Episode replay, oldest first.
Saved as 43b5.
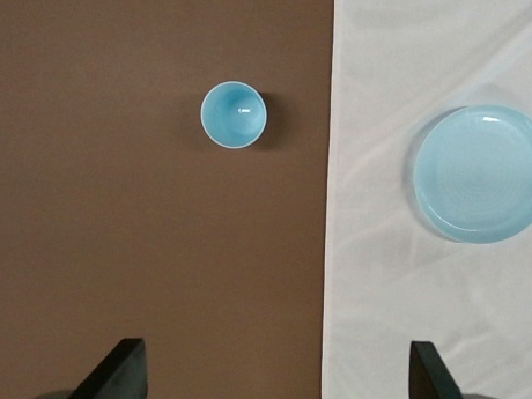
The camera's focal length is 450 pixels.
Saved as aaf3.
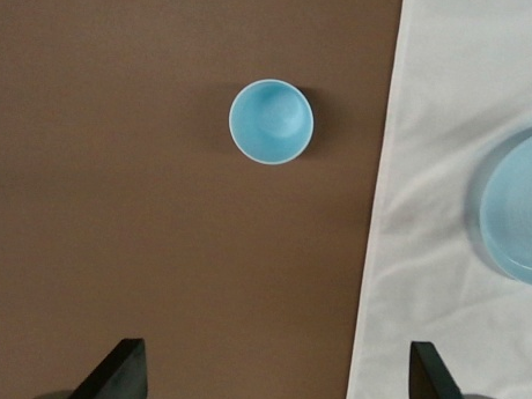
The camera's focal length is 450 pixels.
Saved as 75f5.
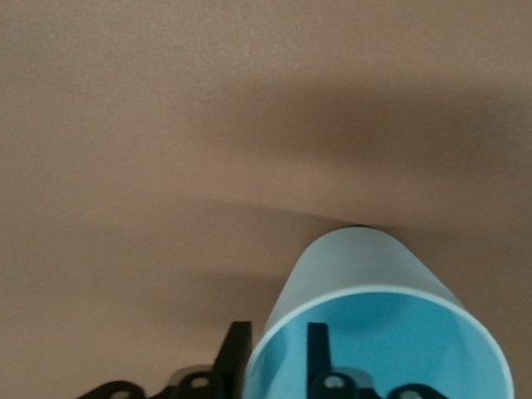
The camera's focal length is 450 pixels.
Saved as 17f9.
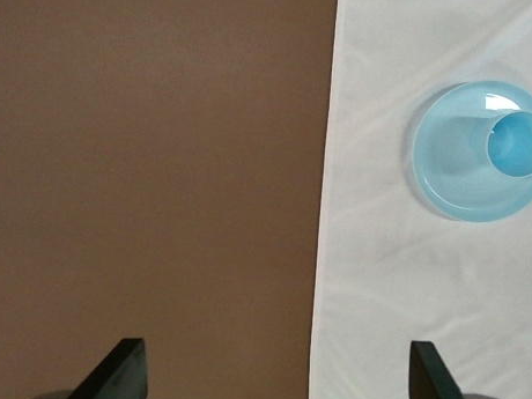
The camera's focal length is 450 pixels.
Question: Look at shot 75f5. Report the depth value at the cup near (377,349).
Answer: 201 mm

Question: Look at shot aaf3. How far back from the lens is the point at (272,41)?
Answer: 470 mm

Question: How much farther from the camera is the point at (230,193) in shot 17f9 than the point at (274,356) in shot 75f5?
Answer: 467 mm

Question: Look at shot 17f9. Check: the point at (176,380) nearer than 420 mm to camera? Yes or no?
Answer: no

